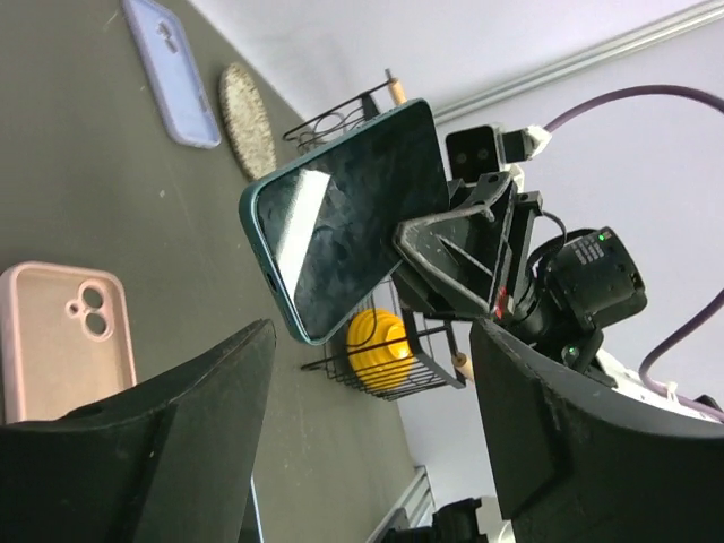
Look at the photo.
| the spot at 174,135 or the spot at 604,410 in front | the spot at 604,410 |
| line length the spot at 604,410 to the spot at 194,328 | 14 in |
| the spot at 707,187 depth (from camera) | 32 in |
| camera proximity the spot at 327,440 vs the spot at 244,48 | the spot at 327,440 |
| Distance (the spot at 174,135, the spot at 244,48) | 12 in |
| distance camera to the spot at 194,328 | 15 in |
| the spot at 145,417 observed depth | 3 in |
